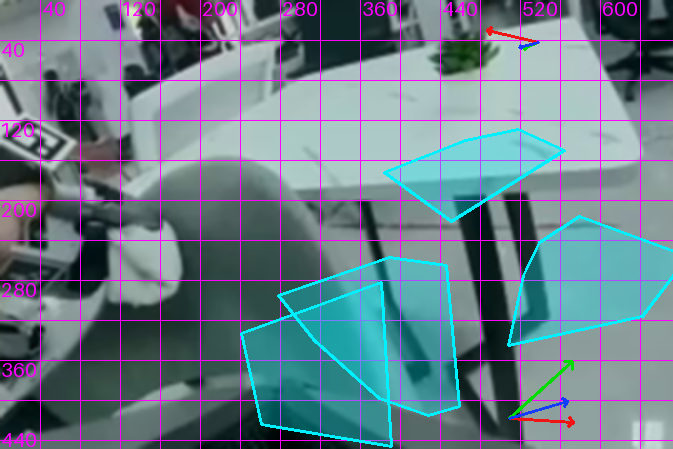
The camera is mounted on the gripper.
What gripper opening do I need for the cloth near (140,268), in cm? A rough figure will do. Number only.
8
